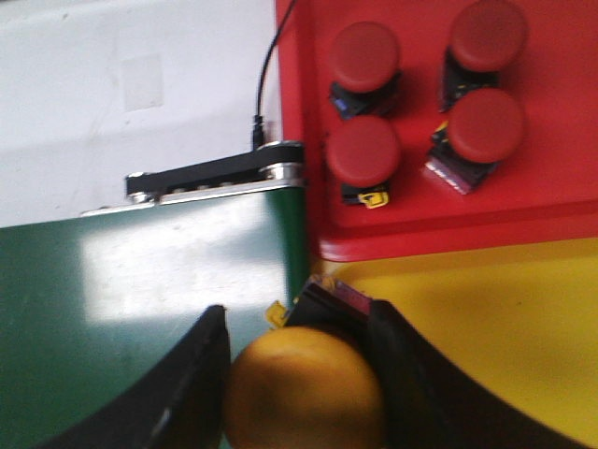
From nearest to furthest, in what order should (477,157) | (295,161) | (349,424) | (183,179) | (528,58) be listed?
(349,424) → (477,157) → (295,161) → (183,179) → (528,58)

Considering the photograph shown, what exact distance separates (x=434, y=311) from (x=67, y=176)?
0.28 metres

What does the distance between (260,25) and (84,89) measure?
143mm

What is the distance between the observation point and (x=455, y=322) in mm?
289

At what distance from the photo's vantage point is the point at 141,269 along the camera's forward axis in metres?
0.25

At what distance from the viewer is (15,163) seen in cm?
35.4

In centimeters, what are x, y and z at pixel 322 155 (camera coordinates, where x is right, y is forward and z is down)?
(1.8, 31.2, -3.9)

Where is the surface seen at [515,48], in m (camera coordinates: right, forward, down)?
(0.110, 0.232, -0.083)

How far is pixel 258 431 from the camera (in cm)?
9.3

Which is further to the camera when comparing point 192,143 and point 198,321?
point 192,143

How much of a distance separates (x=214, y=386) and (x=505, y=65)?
0.22 metres

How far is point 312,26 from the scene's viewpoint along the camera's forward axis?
33.1cm

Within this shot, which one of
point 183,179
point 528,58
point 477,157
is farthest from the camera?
point 528,58

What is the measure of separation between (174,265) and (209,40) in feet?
0.60

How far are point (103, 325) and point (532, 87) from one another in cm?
29.9

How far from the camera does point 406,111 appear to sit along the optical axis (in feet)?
1.02

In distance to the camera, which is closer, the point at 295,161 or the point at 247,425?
the point at 247,425

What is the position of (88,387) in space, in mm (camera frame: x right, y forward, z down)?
(-111, 249, 93)

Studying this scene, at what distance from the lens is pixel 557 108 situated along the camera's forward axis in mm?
297

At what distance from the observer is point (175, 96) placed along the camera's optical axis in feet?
1.12

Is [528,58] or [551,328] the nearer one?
[551,328]

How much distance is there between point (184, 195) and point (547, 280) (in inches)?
8.79

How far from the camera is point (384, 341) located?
9.7 centimetres
